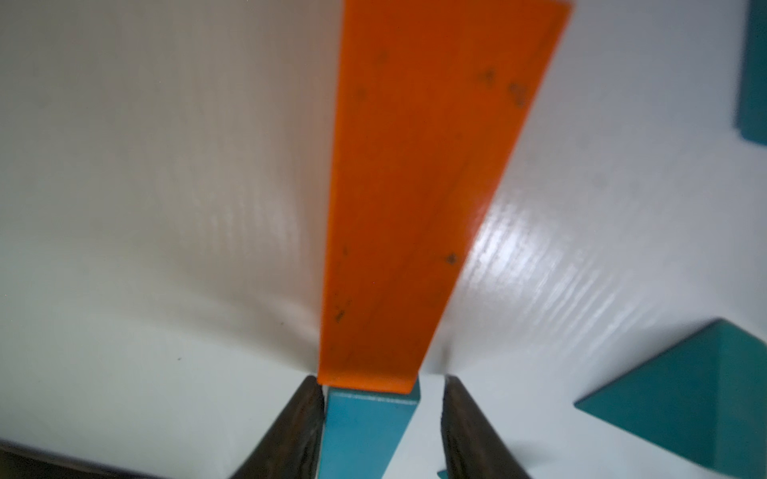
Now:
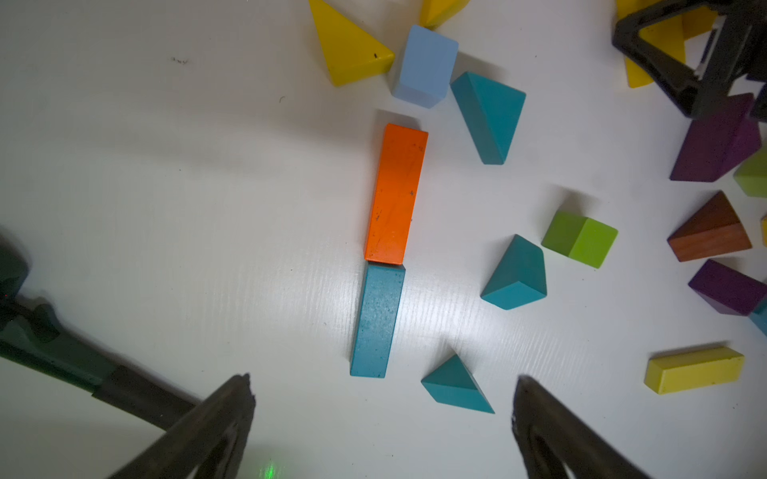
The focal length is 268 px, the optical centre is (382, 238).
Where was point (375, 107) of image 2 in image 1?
out of view
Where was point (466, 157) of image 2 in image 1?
[673, 112]
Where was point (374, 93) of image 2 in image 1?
out of view
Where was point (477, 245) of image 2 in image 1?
[601, 333]
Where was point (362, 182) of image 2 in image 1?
[298, 195]
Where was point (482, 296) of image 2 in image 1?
[577, 407]
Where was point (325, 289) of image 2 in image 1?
[258, 383]
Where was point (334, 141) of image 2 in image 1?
[169, 56]
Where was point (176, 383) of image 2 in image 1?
[76, 456]
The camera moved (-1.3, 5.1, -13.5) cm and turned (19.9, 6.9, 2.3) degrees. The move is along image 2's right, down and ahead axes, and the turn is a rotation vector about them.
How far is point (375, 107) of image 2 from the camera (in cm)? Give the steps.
Same point in image 1: out of view, so can't triangulate
Depth ≈ 18.5 cm
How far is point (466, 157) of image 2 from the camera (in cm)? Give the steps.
Same point in image 1: (673, 112)
Lens distortion: small, but non-square pixels can throw off triangulation
Depth ≈ 20.0 cm
